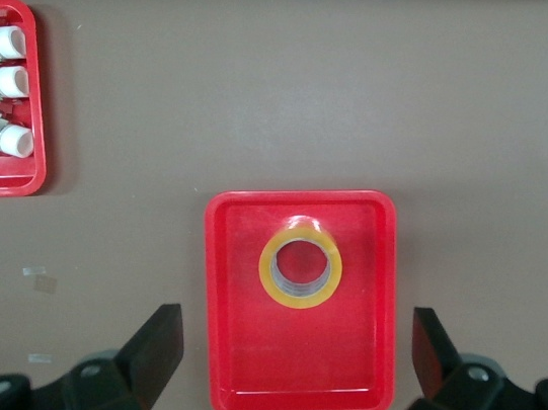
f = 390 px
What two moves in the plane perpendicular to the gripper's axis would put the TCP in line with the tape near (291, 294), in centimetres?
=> 3.4 centimetres to the left / 14.7 centimetres down.
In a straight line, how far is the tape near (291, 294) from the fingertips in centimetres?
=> 38.7 centimetres.
